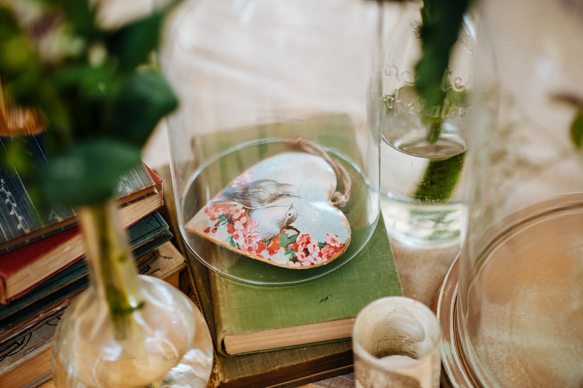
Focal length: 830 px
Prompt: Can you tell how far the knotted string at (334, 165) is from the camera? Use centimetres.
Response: 61.1 centimetres

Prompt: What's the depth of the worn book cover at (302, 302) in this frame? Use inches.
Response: 20.2 inches

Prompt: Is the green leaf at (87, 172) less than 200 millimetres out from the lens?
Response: Nope

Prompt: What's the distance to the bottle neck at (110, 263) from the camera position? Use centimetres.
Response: 40.9 centimetres

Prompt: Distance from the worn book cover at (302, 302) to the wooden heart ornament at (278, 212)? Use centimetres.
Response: 7.0 centimetres

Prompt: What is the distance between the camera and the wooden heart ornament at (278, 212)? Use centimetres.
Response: 55.2 centimetres

